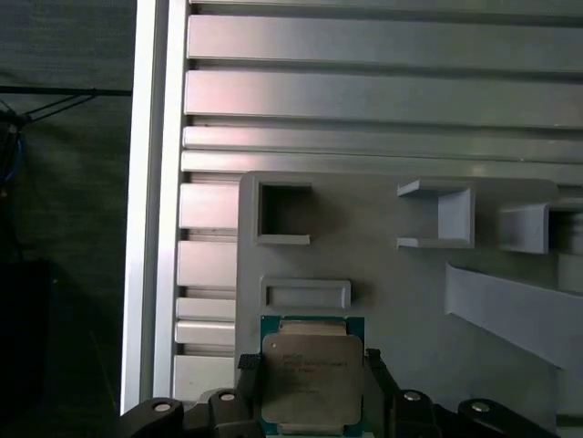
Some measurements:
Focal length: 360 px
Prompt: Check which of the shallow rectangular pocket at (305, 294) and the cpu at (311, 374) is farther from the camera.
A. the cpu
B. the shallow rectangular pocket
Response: B

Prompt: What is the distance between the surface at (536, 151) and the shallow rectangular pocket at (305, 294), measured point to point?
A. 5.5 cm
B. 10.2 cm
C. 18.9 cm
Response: C

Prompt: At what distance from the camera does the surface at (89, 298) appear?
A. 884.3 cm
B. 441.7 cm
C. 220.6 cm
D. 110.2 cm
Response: D

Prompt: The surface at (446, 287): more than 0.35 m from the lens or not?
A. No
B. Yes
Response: A

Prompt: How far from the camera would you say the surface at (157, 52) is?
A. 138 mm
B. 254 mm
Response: B

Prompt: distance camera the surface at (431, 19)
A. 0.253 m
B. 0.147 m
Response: A

